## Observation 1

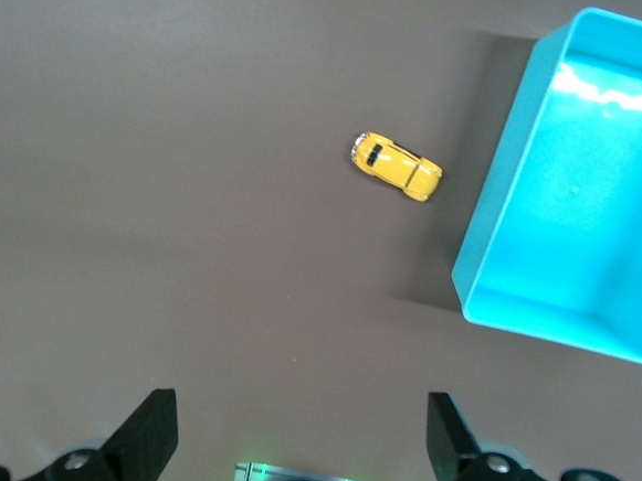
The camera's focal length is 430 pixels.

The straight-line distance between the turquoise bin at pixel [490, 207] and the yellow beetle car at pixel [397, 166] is 4 inches.
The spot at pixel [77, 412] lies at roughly 25 inches from the camera.
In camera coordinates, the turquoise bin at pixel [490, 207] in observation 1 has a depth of 18 inches.
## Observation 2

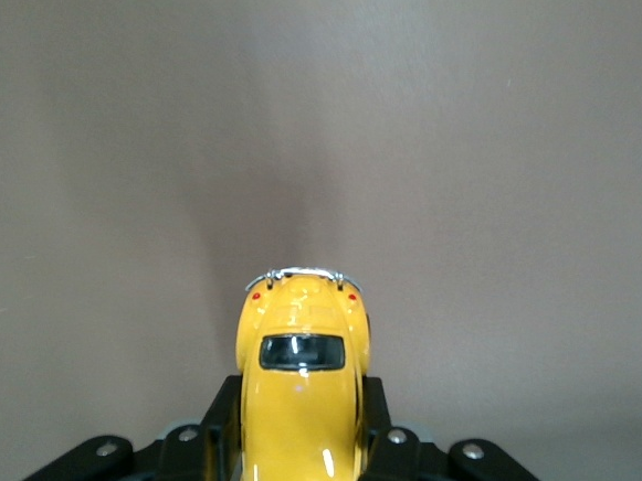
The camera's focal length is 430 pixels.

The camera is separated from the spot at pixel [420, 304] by 9 inches.
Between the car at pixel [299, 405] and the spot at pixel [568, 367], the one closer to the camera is the car at pixel [299, 405].
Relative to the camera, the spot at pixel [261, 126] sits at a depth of 9 inches.
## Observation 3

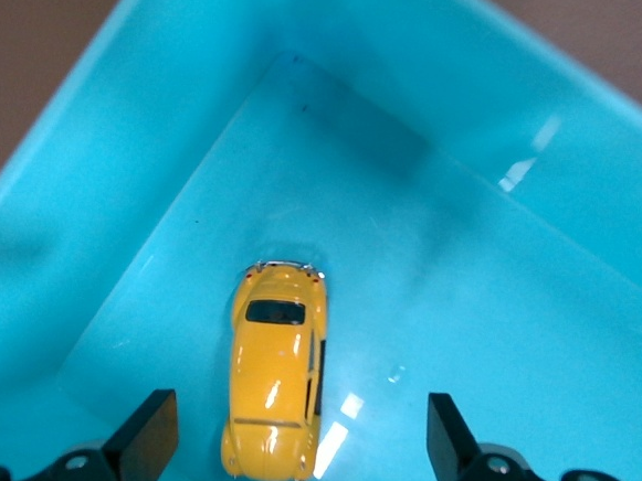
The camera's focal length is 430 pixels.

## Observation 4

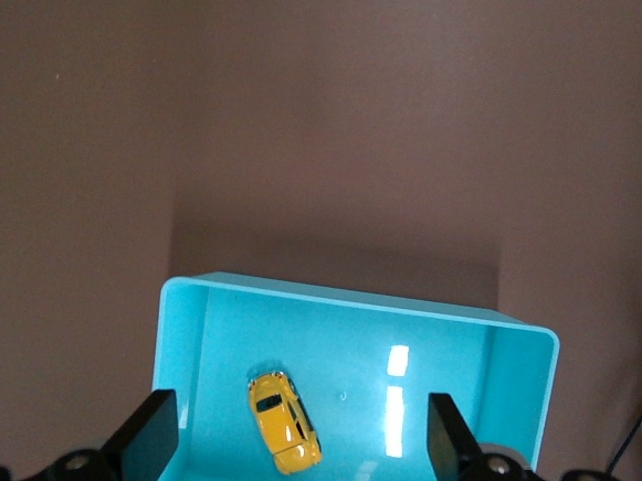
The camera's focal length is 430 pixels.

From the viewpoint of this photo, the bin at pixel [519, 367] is 15 inches away.
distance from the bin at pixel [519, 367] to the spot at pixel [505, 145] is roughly 8 inches
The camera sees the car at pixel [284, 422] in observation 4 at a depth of 16 inches.
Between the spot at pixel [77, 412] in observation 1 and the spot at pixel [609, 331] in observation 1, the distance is 30 inches.
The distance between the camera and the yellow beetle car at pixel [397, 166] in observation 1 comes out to 19 inches.
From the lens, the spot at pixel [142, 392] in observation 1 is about 25 inches away.
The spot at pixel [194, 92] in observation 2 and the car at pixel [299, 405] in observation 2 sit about 7 inches from each other.
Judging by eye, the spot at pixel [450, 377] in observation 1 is 24 inches from the camera.
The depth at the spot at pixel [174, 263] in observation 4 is 17 inches.
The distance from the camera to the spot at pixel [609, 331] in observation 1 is 21 inches.
